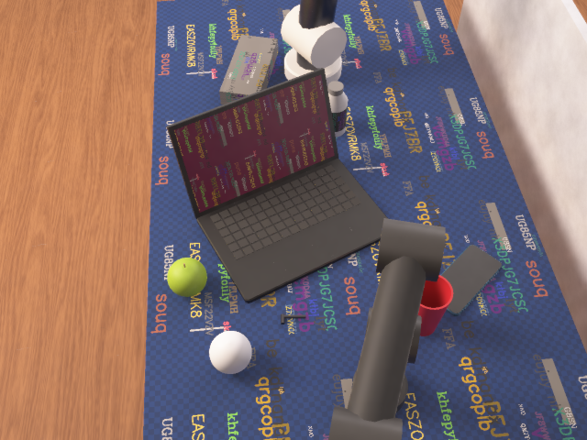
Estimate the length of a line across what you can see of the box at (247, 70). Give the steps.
Actual size: about 9.4 cm
Endpoints: (229, 64), (269, 78)
Apparent size = sqrt((269 - 229)^2 + (78 - 64)^2) = 42 px
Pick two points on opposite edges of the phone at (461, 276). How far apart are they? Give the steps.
Actual size: about 6.9 cm
Endpoints: (449, 265), (479, 292)
Apparent size = sqrt((479 - 449)^2 + (292 - 265)^2) = 40 px
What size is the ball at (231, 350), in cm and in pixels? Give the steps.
Actual size: about 6.4 cm
Endpoints: (215, 367), (245, 337)
Apparent size = sqrt((245 - 215)^2 + (367 - 337)^2) = 42 px
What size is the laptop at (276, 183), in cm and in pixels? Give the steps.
Actual size: about 33.1 cm
Endpoints: (240, 98), (314, 271)
Apparent size = sqrt((314 - 240)^2 + (271 - 98)^2) = 188 px
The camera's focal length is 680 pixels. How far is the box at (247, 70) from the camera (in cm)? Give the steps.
Distance from the camera = focal length * actual size / apparent size = 680 * 9.4 / 42 = 152.2 cm
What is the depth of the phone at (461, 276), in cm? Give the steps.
Distance from the camera = focal length * actual size / apparent size = 680 * 6.9 / 40 = 117.3 cm
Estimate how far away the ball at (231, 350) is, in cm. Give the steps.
Distance from the camera = focal length * actual size / apparent size = 680 * 6.4 / 42 = 103.6 cm
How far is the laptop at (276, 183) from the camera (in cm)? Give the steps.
Distance from the camera = focal length * actual size / apparent size = 680 * 33.1 / 188 = 119.7 cm
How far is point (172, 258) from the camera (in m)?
1.219
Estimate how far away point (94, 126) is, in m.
2.487
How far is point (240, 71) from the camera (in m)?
1.473
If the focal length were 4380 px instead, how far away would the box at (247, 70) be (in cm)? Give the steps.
Distance from the camera = focal length * actual size / apparent size = 4380 * 9.4 / 42 = 980.3 cm
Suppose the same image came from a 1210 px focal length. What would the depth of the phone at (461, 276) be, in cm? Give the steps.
Distance from the camera = focal length * actual size / apparent size = 1210 * 6.9 / 40 = 208.7 cm
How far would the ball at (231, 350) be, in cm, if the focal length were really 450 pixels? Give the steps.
Distance from the camera = focal length * actual size / apparent size = 450 * 6.4 / 42 = 68.6 cm
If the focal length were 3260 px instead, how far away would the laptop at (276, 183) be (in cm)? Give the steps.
Distance from the camera = focal length * actual size / apparent size = 3260 * 33.1 / 188 = 574.0 cm
